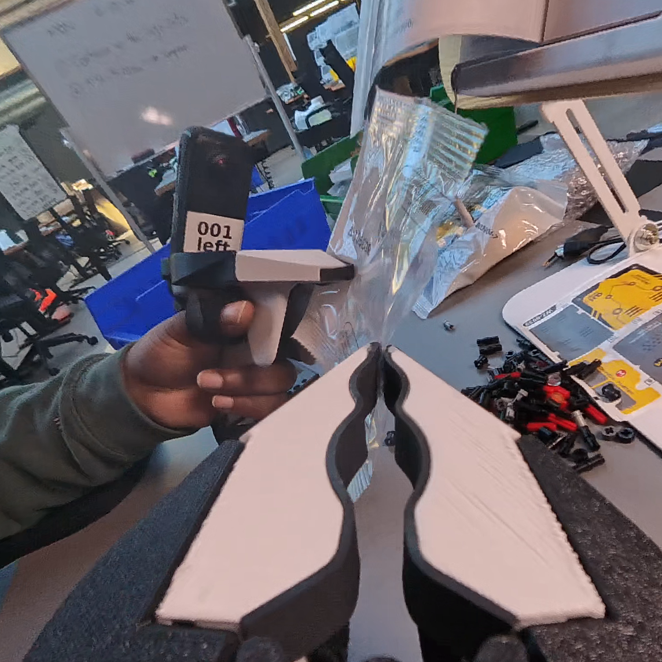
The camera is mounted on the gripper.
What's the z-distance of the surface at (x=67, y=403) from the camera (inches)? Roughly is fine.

14 inches

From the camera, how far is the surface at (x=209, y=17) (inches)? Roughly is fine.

95 inches

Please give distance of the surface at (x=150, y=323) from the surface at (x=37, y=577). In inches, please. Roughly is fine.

15 inches

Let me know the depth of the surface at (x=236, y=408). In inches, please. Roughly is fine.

12 inches

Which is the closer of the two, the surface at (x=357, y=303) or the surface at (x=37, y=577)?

the surface at (x=357, y=303)

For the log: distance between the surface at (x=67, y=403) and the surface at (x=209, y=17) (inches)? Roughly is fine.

99 inches

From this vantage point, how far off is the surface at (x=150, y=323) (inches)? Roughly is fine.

28 inches

